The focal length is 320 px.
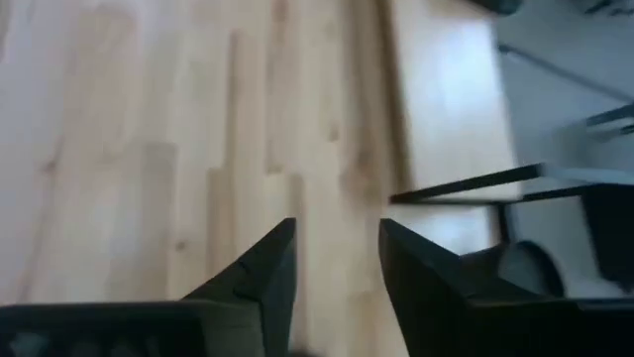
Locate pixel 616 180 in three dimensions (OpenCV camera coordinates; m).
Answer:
(0.270, 0.005, 0.286)

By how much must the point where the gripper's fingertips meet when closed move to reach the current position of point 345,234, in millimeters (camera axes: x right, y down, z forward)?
(22, 46, 247)

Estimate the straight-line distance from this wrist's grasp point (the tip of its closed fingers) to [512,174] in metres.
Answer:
0.21

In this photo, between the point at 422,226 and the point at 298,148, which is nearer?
the point at 298,148

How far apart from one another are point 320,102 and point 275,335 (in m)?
0.33

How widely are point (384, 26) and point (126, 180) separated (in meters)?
0.39

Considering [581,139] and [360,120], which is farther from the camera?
[581,139]

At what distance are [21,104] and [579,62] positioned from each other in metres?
3.46

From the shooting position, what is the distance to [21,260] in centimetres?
23.3

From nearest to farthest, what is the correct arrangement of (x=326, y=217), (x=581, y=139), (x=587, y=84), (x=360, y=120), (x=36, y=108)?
(x=36, y=108) < (x=326, y=217) < (x=360, y=120) < (x=581, y=139) < (x=587, y=84)

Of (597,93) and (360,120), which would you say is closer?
(360,120)

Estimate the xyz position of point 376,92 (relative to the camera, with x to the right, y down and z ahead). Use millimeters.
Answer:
(81, -108, 422)

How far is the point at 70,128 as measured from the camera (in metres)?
0.27

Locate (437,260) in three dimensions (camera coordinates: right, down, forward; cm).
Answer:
(2.9, 2.0, 7.6)

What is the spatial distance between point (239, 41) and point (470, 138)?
308 millimetres

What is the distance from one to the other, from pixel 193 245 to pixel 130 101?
0.14 metres

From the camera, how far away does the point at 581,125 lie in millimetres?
2398

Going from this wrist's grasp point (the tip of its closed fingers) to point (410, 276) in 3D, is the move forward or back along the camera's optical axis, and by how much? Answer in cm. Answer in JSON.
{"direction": "back", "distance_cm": 2.7}

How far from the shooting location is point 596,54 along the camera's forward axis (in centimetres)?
279.0

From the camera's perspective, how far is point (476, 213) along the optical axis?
18.32 inches

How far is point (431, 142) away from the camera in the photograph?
0.39 meters

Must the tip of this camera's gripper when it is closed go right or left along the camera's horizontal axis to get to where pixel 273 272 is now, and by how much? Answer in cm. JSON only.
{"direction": "left", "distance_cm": 1.9}

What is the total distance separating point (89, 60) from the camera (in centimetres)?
28.2

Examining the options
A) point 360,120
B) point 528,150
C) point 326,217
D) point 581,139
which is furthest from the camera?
point 581,139

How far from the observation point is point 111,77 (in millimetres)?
287

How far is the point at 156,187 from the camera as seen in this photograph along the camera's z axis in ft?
0.93

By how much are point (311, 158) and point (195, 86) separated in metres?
0.14
